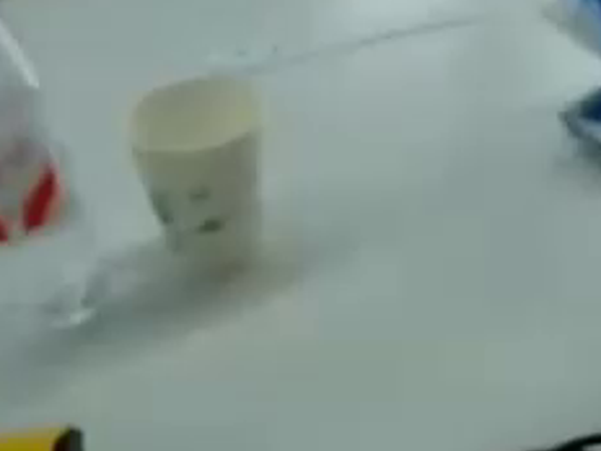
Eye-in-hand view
**Question:** From end to end, how long is the paper cup? A rough figure will do.
**Answer:** 4 inches

**Question:** Need to know the nearer one: the bottle or the paper cup.
**Answer:** the bottle

